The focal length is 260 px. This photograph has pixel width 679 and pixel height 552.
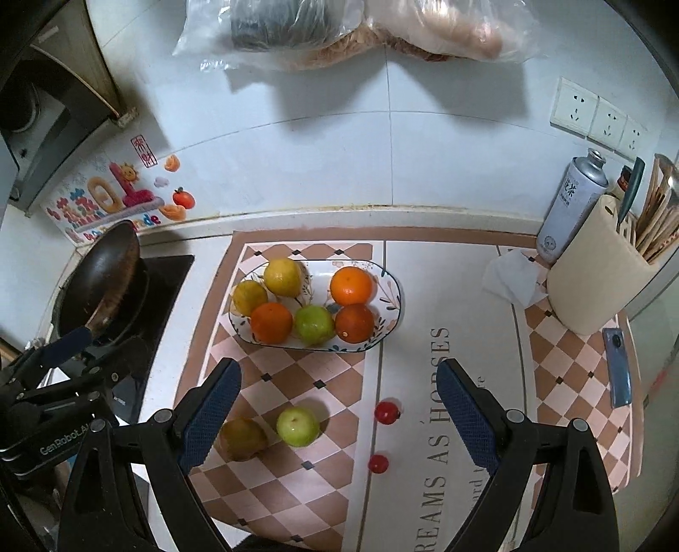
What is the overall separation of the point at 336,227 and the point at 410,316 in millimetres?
238

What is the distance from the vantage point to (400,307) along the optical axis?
1.334 ft

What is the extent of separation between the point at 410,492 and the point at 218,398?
315mm

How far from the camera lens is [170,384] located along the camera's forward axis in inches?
15.15

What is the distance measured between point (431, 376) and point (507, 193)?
35.7cm

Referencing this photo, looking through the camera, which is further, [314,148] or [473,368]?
[314,148]

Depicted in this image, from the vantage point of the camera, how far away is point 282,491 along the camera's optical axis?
277 millimetres

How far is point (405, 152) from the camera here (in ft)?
1.214

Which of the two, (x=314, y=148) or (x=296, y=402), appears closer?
(x=296, y=402)

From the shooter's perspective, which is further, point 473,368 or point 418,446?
point 473,368

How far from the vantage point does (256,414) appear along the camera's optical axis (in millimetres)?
345

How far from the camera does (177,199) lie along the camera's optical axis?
49.5 cm

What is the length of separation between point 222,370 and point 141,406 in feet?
1.543

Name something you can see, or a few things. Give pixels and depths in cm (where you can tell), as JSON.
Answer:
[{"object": "crumpled tissue", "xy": [509, 276], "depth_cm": 38.8}, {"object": "oval patterned plate", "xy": [392, 289], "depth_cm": 40.0}, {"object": "blue phone", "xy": [617, 367]}, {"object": "cream utensil holder", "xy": [594, 289]}, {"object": "spray can", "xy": [570, 204]}, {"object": "brownish-yellow fruit", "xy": [242, 439], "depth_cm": 27.6}]

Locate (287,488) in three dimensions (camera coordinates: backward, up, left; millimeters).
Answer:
(-279, -275, 69)

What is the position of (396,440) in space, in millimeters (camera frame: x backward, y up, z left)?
(-300, -202, -78)

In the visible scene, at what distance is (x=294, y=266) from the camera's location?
16.17 inches

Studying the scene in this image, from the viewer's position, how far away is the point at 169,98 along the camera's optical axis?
0.284m
